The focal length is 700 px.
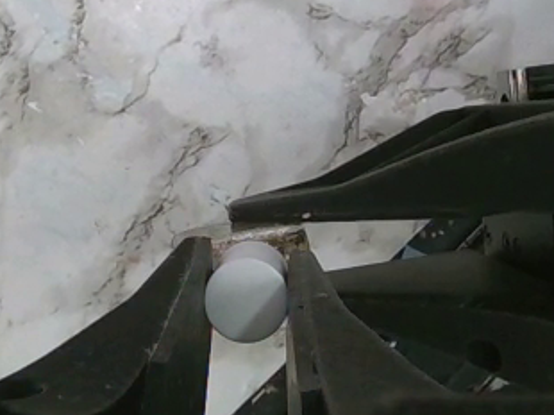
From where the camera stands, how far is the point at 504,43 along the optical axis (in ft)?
1.28

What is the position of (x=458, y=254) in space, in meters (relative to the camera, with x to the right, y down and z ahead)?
(0.057, 0.015, 0.220)

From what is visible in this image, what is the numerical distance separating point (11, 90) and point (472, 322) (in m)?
0.24

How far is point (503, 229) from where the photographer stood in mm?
205

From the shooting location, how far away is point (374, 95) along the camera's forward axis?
36.6 centimetres

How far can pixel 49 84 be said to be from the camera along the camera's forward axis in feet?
1.04

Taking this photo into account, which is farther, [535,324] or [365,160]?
[365,160]

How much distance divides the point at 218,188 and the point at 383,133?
0.305 ft

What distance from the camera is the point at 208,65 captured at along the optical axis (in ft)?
1.11

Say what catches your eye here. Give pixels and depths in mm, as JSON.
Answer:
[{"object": "white brush cap", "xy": [247, 290], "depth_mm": 127}]

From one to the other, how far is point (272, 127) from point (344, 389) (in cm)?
28.0

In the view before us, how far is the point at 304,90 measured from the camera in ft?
1.16

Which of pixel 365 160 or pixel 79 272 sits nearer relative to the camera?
pixel 365 160

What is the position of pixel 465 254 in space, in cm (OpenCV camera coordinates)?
(5.9, 1.5, 21.9)

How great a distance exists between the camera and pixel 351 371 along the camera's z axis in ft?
0.27

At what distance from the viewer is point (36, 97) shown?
1.037 feet

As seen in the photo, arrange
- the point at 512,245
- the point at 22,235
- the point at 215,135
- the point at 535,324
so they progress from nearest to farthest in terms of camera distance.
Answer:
the point at 535,324
the point at 512,245
the point at 22,235
the point at 215,135

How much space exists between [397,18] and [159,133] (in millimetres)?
141
